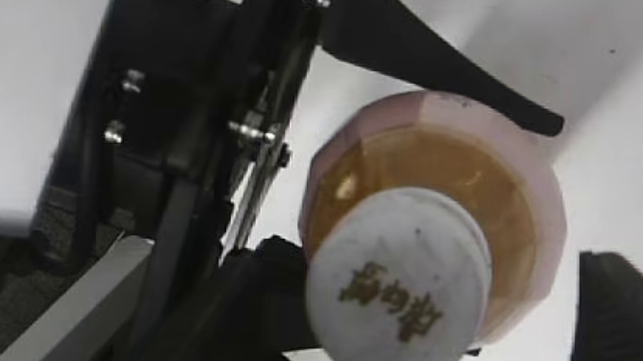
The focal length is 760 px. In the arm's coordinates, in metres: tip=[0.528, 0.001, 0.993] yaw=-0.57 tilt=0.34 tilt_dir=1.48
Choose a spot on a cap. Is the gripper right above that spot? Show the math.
Cap: pixel (395, 287)
Spot straight below the gripper: (421, 314)
Error right in the image ≈ -0.003 m
Error up in the image ≈ 0.006 m
Image right, in the arm's axes = (cos(yaw), sin(yaw)) = (cos(-0.57), sin(-0.57)) = (0.842, -0.540)
Image up, in the arm's axes = (-sin(yaw), cos(yaw)) = (0.540, 0.842)
Move = error right × image right + error up × image up = -0.003 × (0.842, -0.540) + 0.006 × (0.540, 0.842) = (0.001, 0.007) m
Target = tip + move = (0.528, 0.001) + (0.001, 0.007) = (0.529, 0.008) m
Length of the move = √(0.001² + 0.007²) = 0.007 m
Lined up (within 0.02 m)? 0.007 < 0.02, so yes
